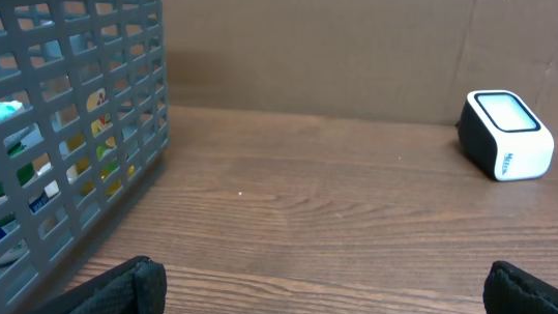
* **sideways offset of the basket at pixel (79, 93) from fingertips:** left by 7.1 inches
* **tool tip to the basket at pixel (79, 93) along axis:** 6.8 inches
